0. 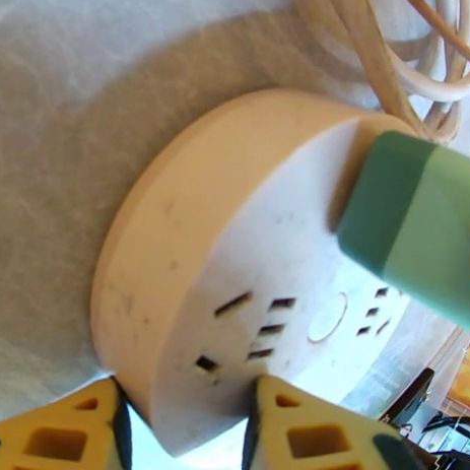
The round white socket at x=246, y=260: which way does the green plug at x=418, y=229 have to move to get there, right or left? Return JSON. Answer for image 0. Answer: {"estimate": "left"}
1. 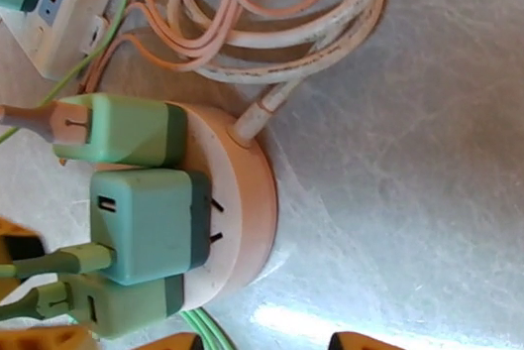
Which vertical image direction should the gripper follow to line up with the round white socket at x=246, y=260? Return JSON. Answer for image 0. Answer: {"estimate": "up"}
